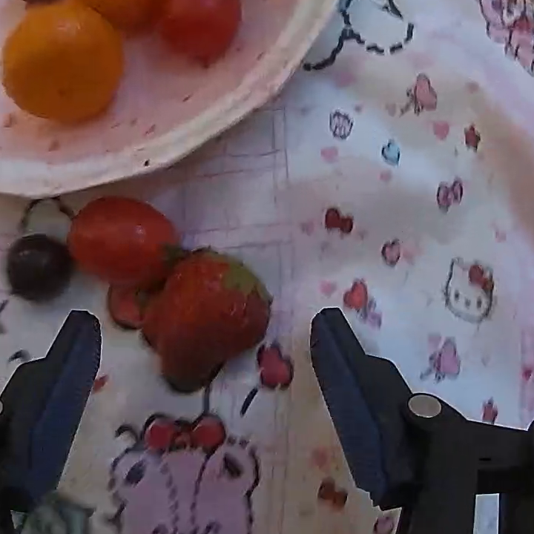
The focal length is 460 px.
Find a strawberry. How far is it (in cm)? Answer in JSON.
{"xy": [209, 314], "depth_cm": 12.0}
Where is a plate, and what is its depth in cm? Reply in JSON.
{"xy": [172, 103], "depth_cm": 15.9}
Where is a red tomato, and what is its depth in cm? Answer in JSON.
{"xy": [201, 12], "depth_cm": 14.8}
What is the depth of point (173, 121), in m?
0.152
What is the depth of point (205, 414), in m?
0.124
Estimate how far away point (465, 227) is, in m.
0.120
